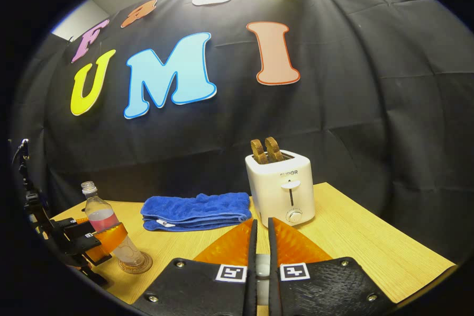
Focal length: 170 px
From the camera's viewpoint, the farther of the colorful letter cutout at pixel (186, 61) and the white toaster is the colorful letter cutout.
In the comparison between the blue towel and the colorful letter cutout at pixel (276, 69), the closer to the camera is the blue towel.
